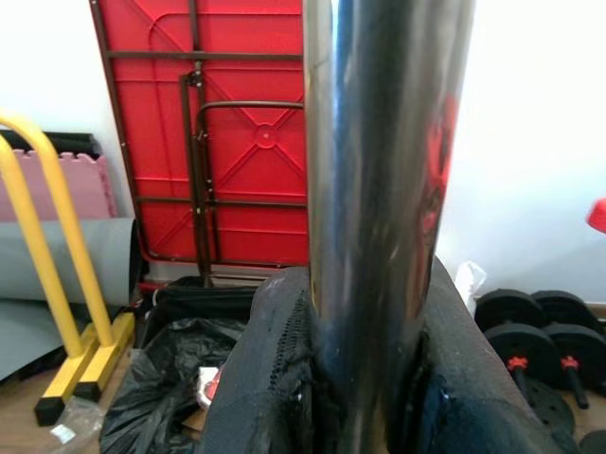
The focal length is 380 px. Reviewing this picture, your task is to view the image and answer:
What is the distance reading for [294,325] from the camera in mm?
67

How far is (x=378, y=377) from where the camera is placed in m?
0.06

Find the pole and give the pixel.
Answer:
(379, 188)

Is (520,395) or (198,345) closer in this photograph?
(520,395)

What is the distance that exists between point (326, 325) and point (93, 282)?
1130 millimetres

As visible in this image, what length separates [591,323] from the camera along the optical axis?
1.07 metres

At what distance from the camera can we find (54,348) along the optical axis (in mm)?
1063

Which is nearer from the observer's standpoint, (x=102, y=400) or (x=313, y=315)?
(x=313, y=315)

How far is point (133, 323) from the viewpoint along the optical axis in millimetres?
1250

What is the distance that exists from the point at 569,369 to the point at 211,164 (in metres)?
1.09

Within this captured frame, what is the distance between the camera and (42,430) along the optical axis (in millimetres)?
948

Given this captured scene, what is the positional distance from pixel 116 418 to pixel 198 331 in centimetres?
25.5

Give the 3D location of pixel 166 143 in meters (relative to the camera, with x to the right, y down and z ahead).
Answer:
(-0.387, -0.229, 1.093)

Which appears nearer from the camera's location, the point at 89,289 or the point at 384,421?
the point at 384,421

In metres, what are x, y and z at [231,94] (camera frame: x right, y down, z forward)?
(-0.188, -0.343, 1.019)

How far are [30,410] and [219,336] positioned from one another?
545 millimetres

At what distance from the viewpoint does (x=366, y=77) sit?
55 millimetres

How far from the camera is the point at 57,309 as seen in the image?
100.7 cm
